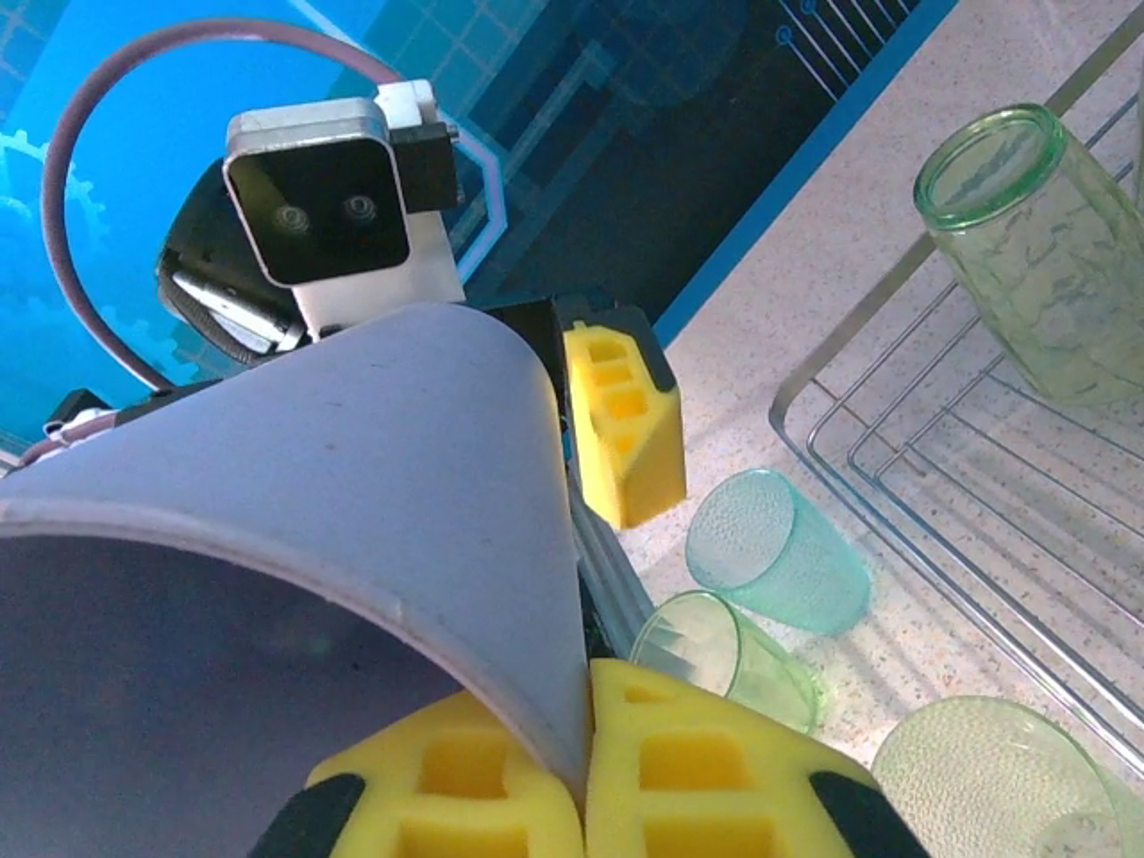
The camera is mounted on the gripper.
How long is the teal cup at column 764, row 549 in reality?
End to end, the teal cup at column 764, row 549 spans about 11 cm.
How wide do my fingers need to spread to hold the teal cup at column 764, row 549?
To fit around the teal cup at column 764, row 549, the fingers should spread 7 cm.
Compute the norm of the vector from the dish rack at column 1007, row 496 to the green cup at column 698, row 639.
The distance from the dish rack at column 1007, row 496 to the green cup at column 698, row 639 is 19 cm.
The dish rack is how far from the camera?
From the viewpoint of this photo, the dish rack is 39 cm away.
